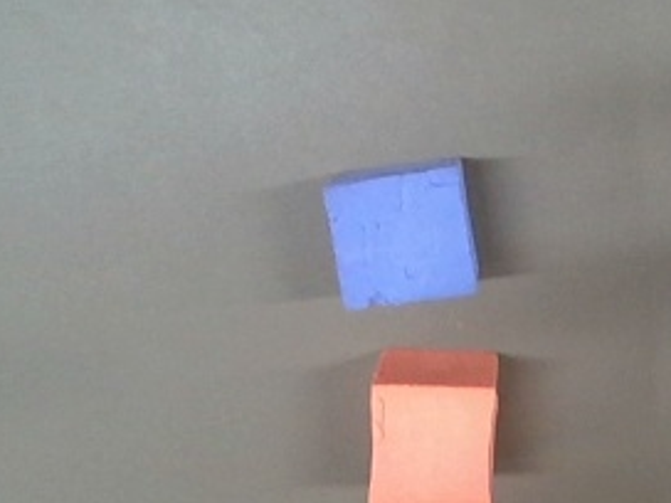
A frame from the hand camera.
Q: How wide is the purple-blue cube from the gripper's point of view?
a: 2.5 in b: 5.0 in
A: a
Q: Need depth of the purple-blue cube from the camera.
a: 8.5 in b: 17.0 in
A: b
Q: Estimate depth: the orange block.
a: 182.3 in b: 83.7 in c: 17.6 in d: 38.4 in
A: c
